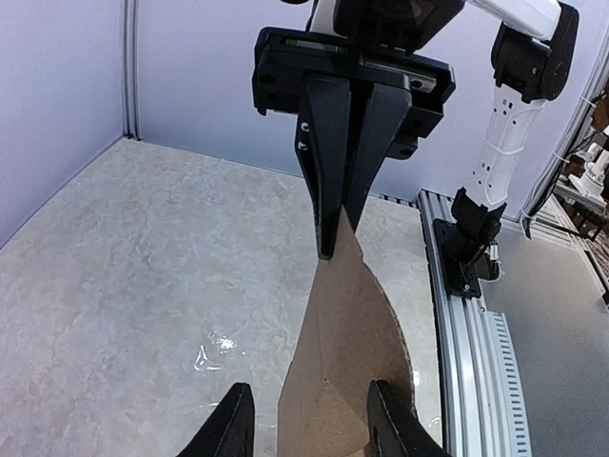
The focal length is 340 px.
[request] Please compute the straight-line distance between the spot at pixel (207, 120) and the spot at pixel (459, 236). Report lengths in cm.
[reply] 58.5 centimetres.
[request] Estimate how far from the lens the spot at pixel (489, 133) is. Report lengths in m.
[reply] 0.413 metres.
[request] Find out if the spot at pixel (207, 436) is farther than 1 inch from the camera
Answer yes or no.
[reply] Yes.
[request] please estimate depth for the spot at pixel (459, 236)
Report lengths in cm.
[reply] 54.8 centimetres.
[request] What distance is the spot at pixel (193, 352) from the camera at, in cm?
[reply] 36.7 centimetres.
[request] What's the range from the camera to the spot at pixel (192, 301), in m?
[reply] 0.422 metres.
